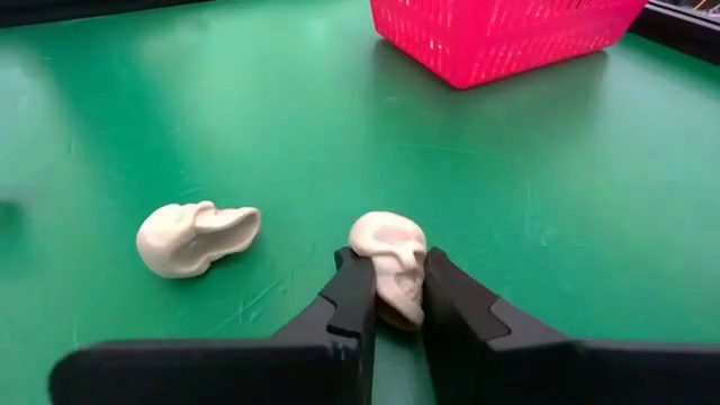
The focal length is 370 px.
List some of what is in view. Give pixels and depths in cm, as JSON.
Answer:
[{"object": "red bin", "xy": [506, 34], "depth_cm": 18.9}]

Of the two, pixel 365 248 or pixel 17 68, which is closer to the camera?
pixel 365 248

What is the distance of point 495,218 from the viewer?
0.444 ft

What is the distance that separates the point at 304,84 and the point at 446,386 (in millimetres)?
181

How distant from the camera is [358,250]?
102 millimetres

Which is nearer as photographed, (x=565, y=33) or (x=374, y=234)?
(x=374, y=234)

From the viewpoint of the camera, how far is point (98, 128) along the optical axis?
17.9 cm

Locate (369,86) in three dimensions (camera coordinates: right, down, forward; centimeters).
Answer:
(0.3, -6.9, 21.2)

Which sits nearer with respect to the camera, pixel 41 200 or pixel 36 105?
pixel 41 200

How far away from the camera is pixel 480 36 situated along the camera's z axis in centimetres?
18.2

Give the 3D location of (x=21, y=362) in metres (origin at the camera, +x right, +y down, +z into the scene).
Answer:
(-0.093, 0.043, 0.098)

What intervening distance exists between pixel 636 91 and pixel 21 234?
29.7 cm

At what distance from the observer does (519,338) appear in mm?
58

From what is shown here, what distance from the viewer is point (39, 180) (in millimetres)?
151

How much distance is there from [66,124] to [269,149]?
0.358 ft

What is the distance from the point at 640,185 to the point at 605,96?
7.8 cm

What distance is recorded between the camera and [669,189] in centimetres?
14.6

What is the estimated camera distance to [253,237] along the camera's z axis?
0.404 ft
